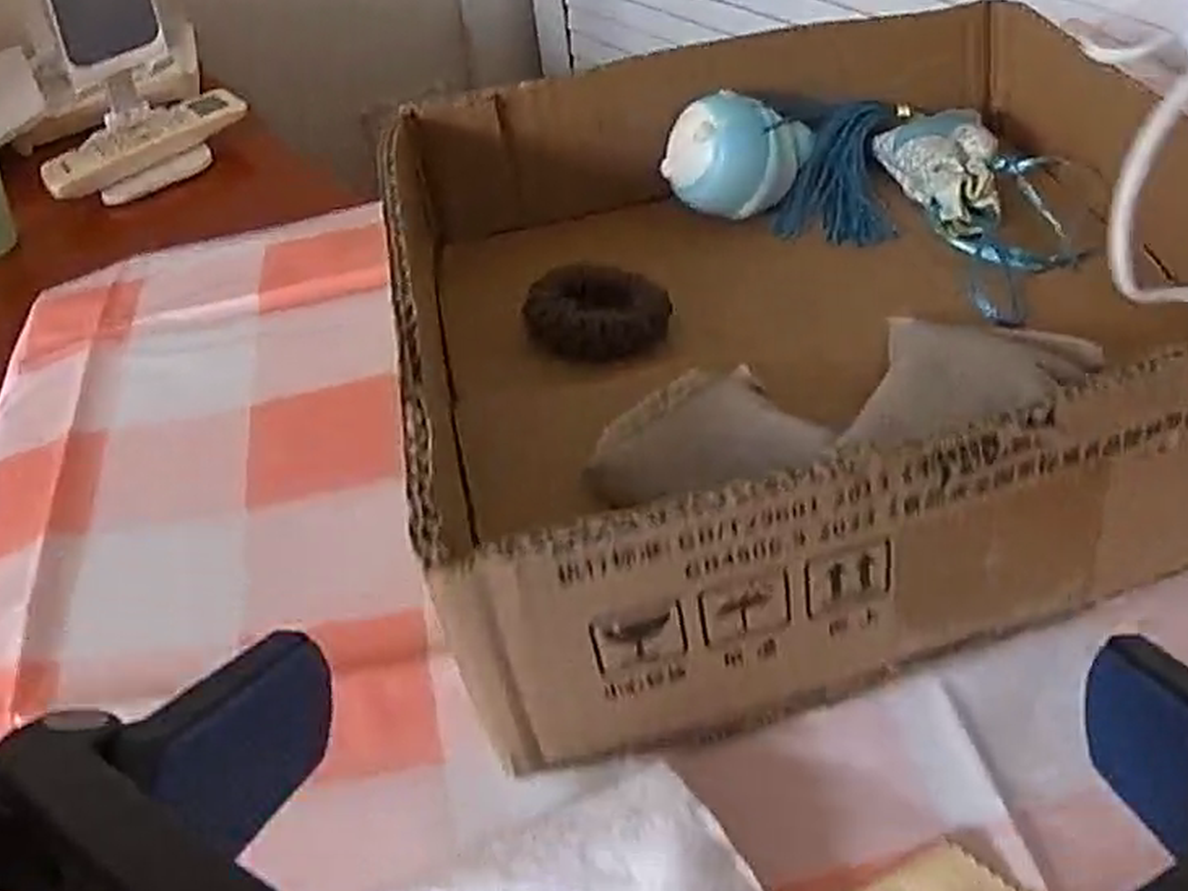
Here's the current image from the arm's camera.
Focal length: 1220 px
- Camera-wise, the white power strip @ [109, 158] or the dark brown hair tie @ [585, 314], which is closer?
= dark brown hair tie
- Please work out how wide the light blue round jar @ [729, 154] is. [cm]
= 4.7
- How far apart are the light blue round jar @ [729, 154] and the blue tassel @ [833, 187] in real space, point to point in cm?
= 4.7
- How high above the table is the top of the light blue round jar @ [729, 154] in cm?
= 5.9
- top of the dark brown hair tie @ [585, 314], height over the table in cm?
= 2.8
